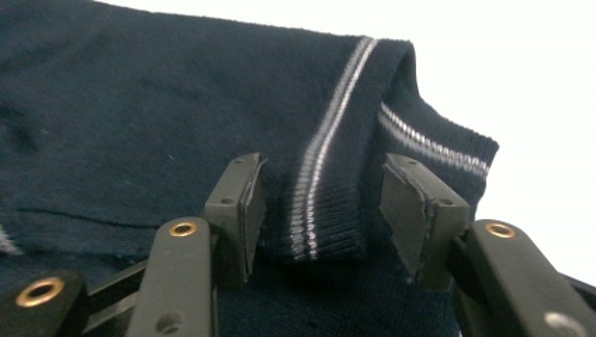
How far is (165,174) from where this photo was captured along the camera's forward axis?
0.487 ft

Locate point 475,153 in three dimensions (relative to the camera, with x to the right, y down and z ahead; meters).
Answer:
(0.072, -0.006, 0.122)

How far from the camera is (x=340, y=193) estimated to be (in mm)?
117

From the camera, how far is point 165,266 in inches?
2.32

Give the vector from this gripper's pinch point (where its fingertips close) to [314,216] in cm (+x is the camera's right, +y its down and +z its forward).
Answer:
(-0.3, 1.2, 0.1)

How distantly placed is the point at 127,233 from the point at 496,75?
221mm

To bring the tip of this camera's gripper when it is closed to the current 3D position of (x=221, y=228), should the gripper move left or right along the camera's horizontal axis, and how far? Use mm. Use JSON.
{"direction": "left", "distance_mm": 28}

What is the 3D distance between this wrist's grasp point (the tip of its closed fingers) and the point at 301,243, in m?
0.022

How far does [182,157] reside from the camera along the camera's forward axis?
0.510 feet

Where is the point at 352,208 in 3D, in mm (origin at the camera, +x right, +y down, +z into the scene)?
(20, 15, 113)

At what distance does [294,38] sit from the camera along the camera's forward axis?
0.184m

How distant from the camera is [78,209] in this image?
13.4cm

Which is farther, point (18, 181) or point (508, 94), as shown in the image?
point (508, 94)

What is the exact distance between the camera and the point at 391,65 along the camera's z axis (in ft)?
0.528

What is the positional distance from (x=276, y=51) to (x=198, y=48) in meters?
0.053

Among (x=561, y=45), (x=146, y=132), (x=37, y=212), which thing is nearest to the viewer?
(x=37, y=212)

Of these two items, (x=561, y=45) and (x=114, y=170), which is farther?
(x=561, y=45)

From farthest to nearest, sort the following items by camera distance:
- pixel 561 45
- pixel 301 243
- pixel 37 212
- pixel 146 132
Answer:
pixel 561 45 > pixel 146 132 > pixel 37 212 > pixel 301 243

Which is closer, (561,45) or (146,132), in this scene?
(146,132)

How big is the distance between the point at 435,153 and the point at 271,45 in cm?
11.6

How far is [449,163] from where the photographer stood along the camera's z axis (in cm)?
12.7

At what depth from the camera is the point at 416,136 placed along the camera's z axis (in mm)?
138

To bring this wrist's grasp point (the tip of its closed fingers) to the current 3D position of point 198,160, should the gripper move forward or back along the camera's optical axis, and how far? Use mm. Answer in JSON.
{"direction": "forward", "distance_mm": 41}

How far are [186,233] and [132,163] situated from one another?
10.5 centimetres

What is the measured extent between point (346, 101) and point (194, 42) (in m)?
0.115

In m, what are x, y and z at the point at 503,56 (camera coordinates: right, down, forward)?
(0.136, -0.073, 0.199)

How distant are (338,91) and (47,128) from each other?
16.7 cm
